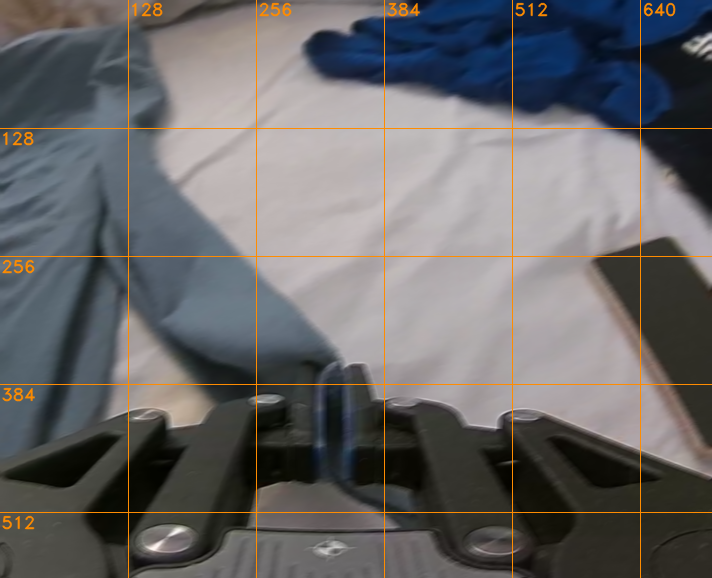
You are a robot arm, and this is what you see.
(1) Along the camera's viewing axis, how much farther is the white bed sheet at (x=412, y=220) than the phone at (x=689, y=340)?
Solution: 9 cm
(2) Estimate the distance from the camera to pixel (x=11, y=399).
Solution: 27 cm
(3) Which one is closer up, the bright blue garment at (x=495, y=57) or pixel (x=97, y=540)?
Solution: pixel (x=97, y=540)
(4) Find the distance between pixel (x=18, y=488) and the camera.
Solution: 6 cm
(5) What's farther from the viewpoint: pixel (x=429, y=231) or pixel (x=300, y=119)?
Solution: pixel (x=300, y=119)
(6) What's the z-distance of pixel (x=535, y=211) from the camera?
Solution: 38 cm
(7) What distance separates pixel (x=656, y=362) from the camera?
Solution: 28 cm
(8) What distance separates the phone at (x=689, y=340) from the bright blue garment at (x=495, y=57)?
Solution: 33 cm
